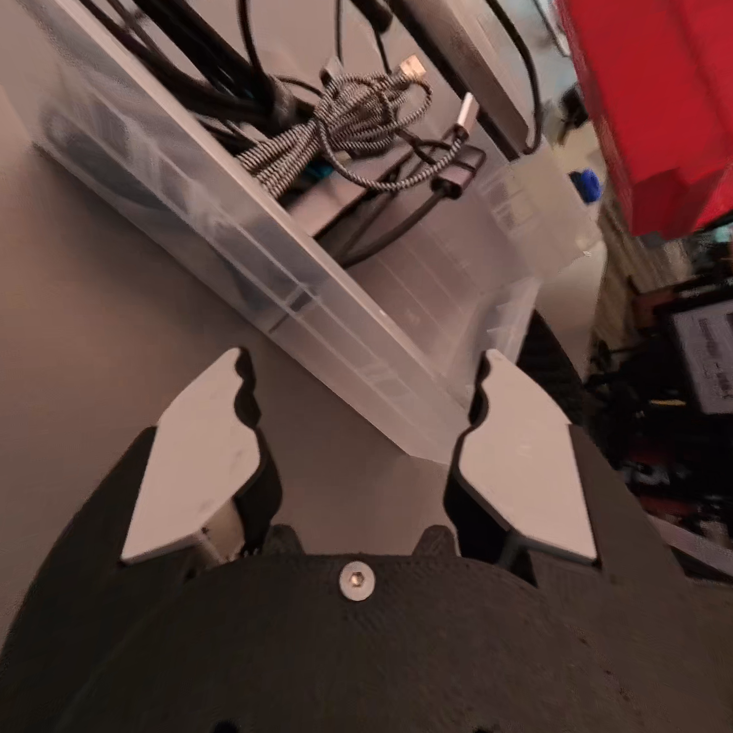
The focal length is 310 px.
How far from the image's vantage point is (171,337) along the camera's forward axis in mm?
156

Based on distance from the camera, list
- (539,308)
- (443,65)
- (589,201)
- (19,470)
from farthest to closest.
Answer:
(589,201) > (539,308) > (443,65) > (19,470)

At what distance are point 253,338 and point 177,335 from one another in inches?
1.49

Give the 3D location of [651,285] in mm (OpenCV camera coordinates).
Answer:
(2895, -825, 3128)

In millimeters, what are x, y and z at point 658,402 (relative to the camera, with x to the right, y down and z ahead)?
(1416, 177, 1492)

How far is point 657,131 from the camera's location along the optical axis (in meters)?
0.23

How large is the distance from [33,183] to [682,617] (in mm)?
249

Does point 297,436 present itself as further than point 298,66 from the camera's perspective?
No

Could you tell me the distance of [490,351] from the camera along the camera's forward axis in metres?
0.12

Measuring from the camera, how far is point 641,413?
1.62m

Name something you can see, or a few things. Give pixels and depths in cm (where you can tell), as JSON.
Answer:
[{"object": "small dark grey adaptor", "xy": [460, 170], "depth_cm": 15.3}, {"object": "gold-tipped plug", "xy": [412, 67], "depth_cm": 16.7}, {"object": "white plug", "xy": [466, 113], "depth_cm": 15.2}, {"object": "clear plastic bin", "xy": [254, 206]}]

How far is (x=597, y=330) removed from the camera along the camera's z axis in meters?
2.19

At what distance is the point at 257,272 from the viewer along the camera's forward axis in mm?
125

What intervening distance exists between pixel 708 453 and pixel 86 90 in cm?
211.9

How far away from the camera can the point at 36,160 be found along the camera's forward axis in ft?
0.46

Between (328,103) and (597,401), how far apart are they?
2238mm

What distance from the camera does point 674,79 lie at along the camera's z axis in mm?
221

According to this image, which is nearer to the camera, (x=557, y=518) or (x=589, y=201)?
(x=557, y=518)
